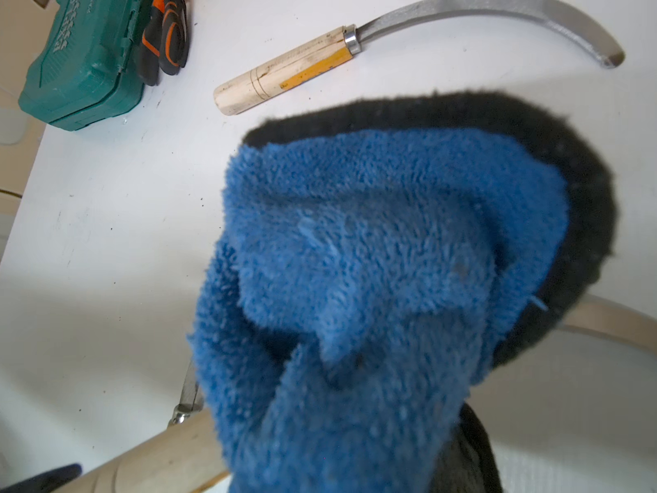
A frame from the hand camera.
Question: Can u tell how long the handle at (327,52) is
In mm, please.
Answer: 137 millimeters

